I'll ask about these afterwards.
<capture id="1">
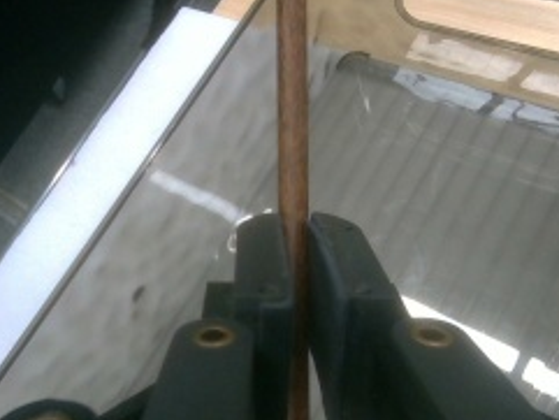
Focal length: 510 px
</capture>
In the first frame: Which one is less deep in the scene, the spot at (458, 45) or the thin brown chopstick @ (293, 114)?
the thin brown chopstick @ (293, 114)
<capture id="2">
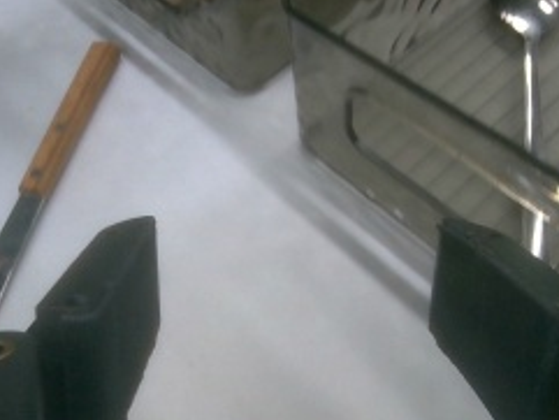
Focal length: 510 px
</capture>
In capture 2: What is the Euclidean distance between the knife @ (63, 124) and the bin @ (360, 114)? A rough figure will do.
15 centimetres
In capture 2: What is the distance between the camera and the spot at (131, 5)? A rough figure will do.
29 centimetres
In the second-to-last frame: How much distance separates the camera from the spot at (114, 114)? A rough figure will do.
31 centimetres
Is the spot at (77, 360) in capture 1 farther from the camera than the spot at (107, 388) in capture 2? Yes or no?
yes
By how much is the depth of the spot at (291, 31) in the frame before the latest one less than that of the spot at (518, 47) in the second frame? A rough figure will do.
15 centimetres
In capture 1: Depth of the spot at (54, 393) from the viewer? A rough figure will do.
19 centimetres
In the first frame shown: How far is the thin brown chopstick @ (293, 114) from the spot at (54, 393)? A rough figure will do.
15 centimetres
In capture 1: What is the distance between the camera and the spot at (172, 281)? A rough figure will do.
22 centimetres
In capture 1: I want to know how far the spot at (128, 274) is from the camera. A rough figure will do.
19 centimetres
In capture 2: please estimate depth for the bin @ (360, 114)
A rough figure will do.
18 centimetres
